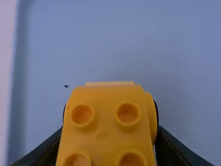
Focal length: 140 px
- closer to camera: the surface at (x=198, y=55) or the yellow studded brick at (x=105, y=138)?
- the yellow studded brick at (x=105, y=138)
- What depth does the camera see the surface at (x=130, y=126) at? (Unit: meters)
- ~0.063 m
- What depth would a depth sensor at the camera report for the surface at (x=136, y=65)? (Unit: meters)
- ~0.129 m
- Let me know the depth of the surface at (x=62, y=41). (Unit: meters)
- ~0.134 m
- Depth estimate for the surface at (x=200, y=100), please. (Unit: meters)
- ~0.121 m
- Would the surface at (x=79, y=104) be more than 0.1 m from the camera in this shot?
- no
